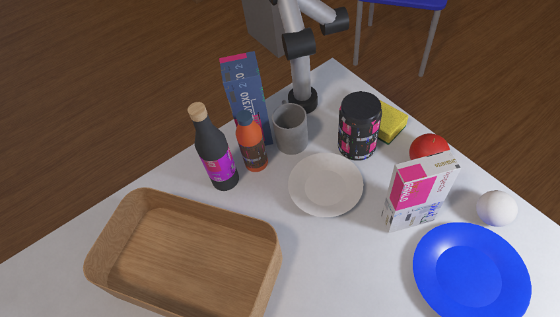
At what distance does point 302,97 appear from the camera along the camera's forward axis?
0.896m

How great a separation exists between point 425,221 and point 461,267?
0.100 meters

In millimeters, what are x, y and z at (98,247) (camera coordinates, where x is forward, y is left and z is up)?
(703, 330, -162)

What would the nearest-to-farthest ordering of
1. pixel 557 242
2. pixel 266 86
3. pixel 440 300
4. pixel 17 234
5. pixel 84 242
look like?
pixel 440 300, pixel 557 242, pixel 84 242, pixel 17 234, pixel 266 86

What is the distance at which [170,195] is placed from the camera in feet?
2.414

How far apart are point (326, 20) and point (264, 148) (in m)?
0.333

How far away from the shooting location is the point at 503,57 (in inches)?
87.76

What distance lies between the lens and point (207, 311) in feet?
2.257

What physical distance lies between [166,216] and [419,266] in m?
0.503

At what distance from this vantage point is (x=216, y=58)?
8.131 feet

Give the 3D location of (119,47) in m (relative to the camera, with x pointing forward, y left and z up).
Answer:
(2.645, 1.100, 0.761)

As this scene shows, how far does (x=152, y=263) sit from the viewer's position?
75.0 cm

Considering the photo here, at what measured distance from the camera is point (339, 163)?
822 millimetres

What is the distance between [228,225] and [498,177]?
1.531 meters

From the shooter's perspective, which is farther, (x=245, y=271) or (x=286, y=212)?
(x=286, y=212)

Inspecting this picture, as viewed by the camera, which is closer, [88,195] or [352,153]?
[352,153]

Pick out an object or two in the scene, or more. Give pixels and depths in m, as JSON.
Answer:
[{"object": "box", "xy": [245, 90], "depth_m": 0.734}, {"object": "jar", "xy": [358, 125], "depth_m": 0.740}, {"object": "ball", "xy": [496, 208], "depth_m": 0.681}, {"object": "mug", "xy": [289, 119], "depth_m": 0.872}]

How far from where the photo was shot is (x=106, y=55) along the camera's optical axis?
261.0 cm
